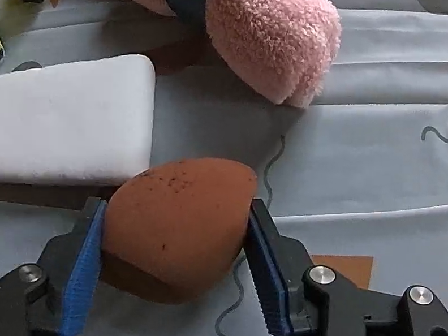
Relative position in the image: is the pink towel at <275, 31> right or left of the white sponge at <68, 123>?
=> Right.
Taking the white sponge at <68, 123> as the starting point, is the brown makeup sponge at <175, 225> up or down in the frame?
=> Down.
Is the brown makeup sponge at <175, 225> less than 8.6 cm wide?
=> Yes.
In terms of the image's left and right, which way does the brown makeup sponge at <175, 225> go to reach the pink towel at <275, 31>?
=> Right.
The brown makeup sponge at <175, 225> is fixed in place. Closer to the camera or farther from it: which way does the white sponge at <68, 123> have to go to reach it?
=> Closer.
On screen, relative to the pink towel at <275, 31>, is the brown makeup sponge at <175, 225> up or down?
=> Down.
